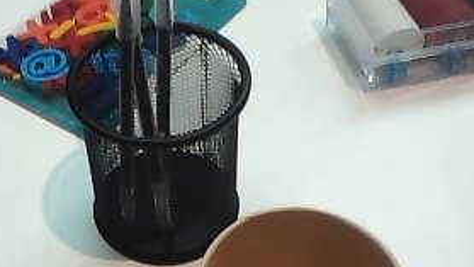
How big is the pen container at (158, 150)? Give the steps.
Physical size ≈ 12.3 cm
Edge pixels: (147, 31), (196, 257)
Apparent size = √((196 − 147)² + (257 − 31)²) = 231 px
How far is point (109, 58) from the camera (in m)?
0.409
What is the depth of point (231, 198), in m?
0.413
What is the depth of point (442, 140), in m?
0.463
